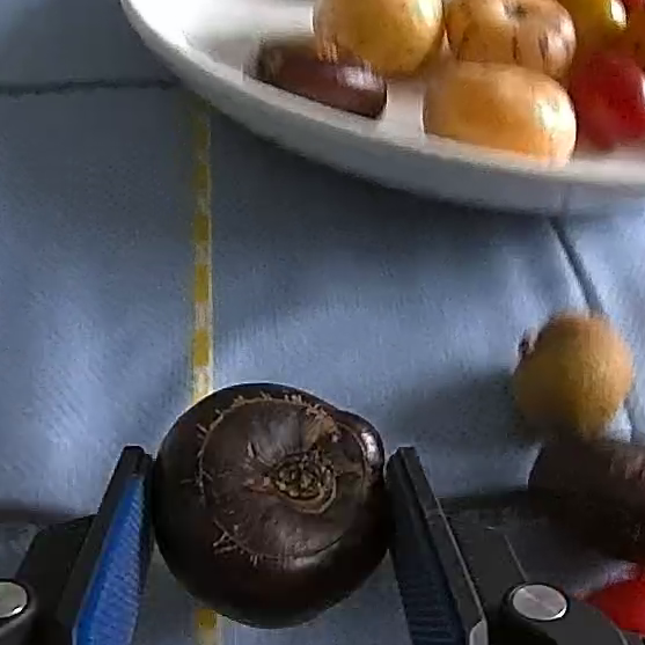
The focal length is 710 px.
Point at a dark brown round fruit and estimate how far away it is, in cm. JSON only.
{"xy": [271, 513], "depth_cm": 10.2}
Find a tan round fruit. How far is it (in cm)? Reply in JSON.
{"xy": [381, 7], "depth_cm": 22.0}
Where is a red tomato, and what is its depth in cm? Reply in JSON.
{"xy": [613, 95], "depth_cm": 20.5}
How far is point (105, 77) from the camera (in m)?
0.249
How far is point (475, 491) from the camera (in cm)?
14.7
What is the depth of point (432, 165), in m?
0.170
